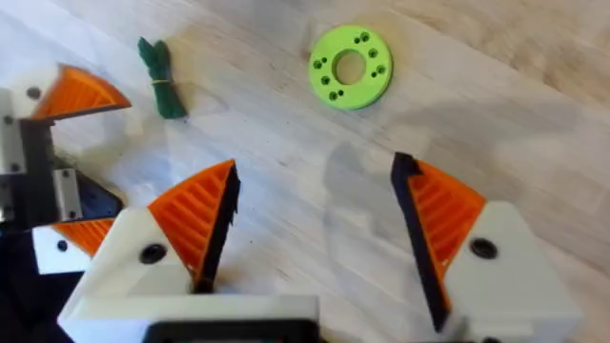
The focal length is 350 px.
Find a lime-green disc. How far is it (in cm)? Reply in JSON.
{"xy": [350, 66], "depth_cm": 39.5}
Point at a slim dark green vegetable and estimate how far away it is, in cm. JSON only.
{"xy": [160, 77], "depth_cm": 43.6}
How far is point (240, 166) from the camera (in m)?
0.448
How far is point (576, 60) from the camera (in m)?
0.351
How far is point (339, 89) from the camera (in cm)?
39.1
